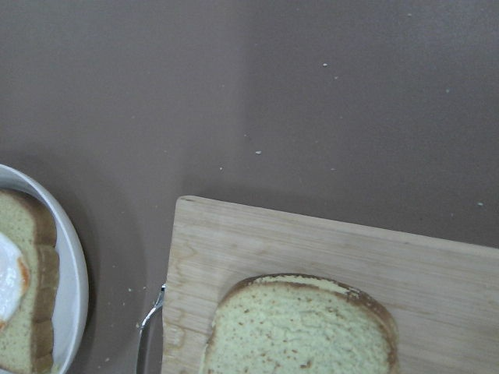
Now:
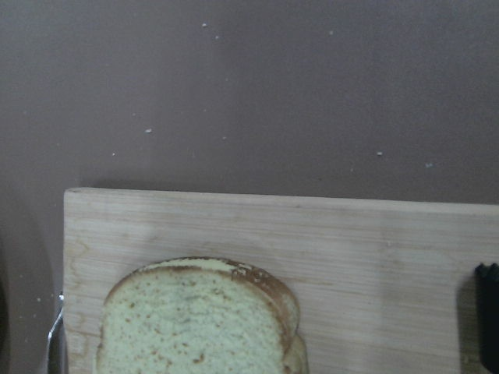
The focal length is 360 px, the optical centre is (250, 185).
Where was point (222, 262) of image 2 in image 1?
[334, 284]
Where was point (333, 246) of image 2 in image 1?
[435, 281]
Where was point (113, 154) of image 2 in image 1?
[221, 168]
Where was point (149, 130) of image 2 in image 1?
[259, 152]
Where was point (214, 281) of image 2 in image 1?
[329, 300]
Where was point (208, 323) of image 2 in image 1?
[319, 336]
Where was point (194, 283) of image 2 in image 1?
[310, 299]
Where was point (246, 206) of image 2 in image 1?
[356, 235]
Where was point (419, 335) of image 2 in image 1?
out of view
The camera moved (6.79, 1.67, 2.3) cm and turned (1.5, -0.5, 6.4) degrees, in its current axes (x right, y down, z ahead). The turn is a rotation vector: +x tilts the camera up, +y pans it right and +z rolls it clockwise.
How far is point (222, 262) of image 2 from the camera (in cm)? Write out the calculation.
Match in image 1: (334, 284)
Lens distortion: small
Corrected for the turn = (334, 284) rotated by (-1.5, 0.5, -6.4) degrees = (349, 284)
Shift in x = 349 - 222 = 127 px
Pixels from centre = 349 - 250 = 99 px
Depth = (focal length · move right - pixels from centre · move ahead) / shift = (360 · 6.79 - 99 · 2.3) / 127 = (2444.4 - 227.7) / 127 = 2216.7 / 127 = 17.5 cm
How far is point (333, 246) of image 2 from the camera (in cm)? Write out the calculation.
Match in image 1: (435, 281)
Lens distortion: small
Corrected for the turn = (435, 281) rotated by (-1.5, 0.5, -6.4) degrees = (450, 270)
Shift in x = 450 - 333 = 117 px
Pixels from centre = 450 - 250 = 200 px
Depth = (focal length · move right - pixels from centre · move ahead) / shift = (360 · 6.79 - 200 · 2.3) / 117 = (2444.4 - 460) / 117 = 1984.4 / 117 = 17.0 cm
